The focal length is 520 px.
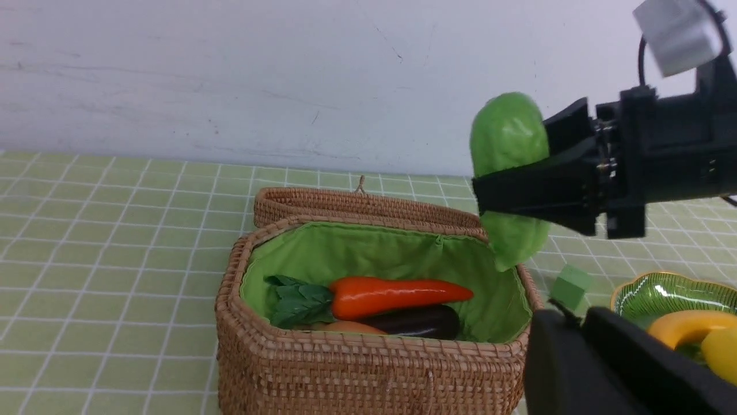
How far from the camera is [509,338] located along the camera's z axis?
16.46 inches

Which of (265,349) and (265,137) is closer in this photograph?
(265,349)

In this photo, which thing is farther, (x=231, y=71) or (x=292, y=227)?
(x=231, y=71)

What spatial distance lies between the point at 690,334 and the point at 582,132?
0.357 meters

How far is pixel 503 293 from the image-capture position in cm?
45.2

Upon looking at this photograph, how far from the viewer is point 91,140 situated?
71.3cm

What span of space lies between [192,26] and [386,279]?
15.62 inches

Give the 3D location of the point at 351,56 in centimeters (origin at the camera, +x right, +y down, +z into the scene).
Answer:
(-2.8, -21.1, 69.8)

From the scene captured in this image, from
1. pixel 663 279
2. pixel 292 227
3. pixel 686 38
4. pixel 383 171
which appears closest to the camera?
pixel 686 38

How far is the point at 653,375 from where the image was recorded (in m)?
0.089

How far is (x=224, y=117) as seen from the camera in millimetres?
724

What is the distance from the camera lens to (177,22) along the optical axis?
2.091 ft

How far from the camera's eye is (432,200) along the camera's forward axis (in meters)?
0.776

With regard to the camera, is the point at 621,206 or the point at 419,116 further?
the point at 419,116

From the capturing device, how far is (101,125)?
702mm

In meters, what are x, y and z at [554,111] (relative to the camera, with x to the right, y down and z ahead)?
(0.274, -0.154, 0.788)

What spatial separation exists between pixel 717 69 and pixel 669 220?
62.4 cm

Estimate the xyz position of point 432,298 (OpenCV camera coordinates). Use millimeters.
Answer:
(57, 81, 492)

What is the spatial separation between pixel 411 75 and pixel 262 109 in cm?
21.3

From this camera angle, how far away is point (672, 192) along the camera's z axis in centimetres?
28.9

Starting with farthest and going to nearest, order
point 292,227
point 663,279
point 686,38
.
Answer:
1. point 663,279
2. point 292,227
3. point 686,38

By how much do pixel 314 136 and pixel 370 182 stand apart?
0.353 feet

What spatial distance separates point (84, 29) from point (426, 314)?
52.4 centimetres
